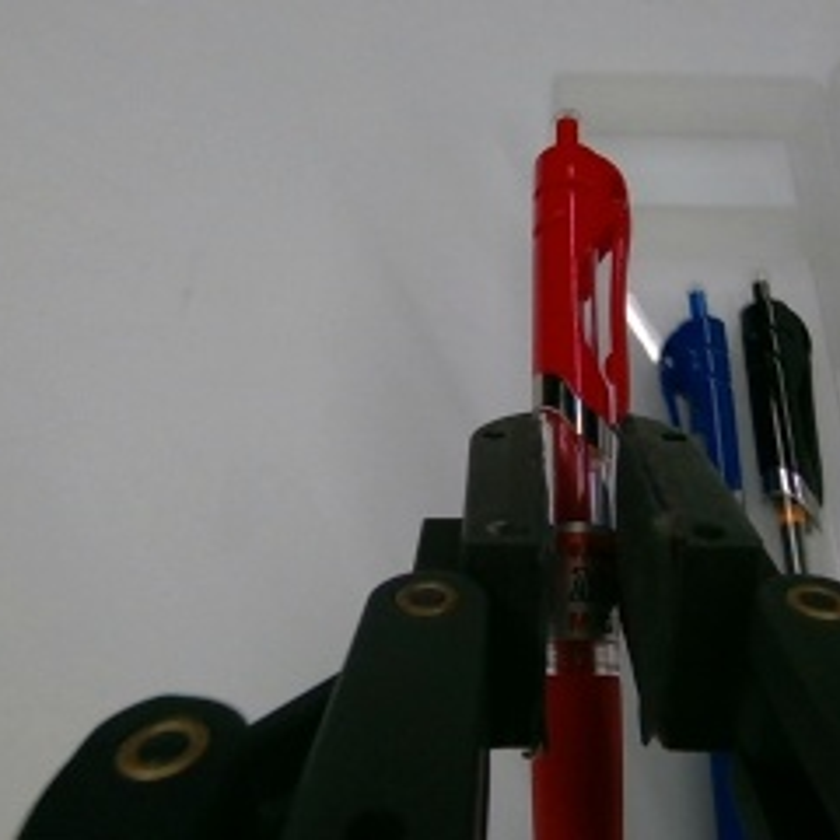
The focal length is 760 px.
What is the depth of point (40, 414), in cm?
17.7
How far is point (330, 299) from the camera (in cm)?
19.1
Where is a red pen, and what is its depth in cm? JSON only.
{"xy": [582, 264], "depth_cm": 12.1}
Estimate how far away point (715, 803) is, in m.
0.15
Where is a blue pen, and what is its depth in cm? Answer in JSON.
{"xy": [701, 390], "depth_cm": 17.5}
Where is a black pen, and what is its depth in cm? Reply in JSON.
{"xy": [778, 393], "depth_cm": 17.3}
